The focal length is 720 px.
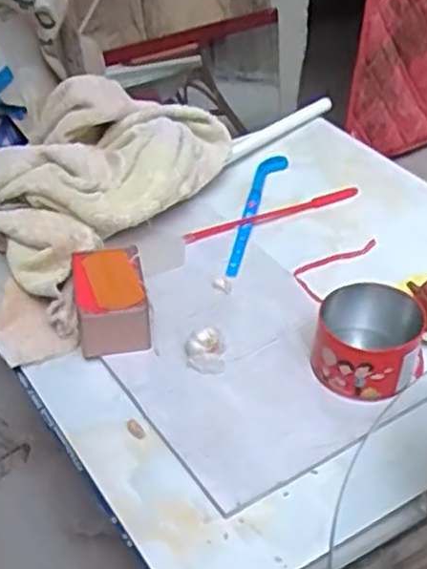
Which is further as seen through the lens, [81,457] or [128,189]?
[128,189]

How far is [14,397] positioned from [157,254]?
629 millimetres

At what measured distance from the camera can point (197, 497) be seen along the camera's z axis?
79.2cm

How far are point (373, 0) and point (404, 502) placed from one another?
1416mm

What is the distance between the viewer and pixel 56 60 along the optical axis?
4.241 ft

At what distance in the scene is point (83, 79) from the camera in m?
1.23

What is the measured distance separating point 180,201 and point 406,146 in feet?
4.18

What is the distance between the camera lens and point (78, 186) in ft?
3.72

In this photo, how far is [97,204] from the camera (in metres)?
1.14

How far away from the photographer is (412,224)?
4.262 ft

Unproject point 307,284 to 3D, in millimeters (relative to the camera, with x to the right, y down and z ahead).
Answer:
(141, 2, 1102)

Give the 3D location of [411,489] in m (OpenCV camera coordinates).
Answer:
(0.230, 0.238, 0.826)

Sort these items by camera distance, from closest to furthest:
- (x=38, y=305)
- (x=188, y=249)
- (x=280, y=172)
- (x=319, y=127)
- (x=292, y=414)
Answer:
1. (x=292, y=414)
2. (x=38, y=305)
3. (x=188, y=249)
4. (x=280, y=172)
5. (x=319, y=127)

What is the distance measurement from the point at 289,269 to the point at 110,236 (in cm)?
28.6

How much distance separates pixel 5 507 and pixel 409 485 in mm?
837

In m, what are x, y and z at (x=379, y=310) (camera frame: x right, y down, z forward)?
(0.221, 0.036, 0.973)

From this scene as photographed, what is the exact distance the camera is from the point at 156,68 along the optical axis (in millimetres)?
1779

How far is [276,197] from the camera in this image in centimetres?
130.6

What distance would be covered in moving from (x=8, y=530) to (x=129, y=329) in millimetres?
605

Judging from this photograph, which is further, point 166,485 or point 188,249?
point 188,249

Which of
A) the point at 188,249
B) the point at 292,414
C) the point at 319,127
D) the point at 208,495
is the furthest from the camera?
the point at 319,127

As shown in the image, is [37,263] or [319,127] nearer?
[37,263]

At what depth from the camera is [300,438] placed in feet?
2.85
